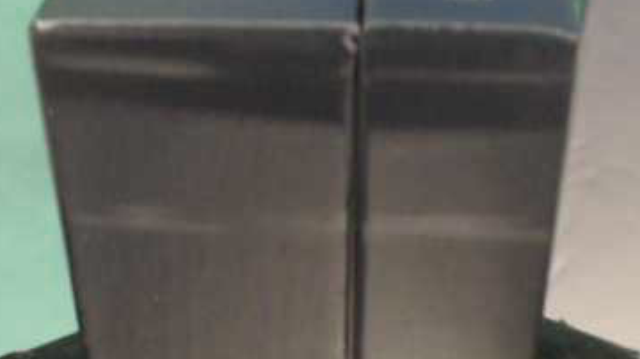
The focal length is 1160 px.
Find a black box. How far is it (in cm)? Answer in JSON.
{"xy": [468, 20], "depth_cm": 9.9}
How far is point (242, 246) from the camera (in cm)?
11.4
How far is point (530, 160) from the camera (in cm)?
10.9
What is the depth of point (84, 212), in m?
0.111
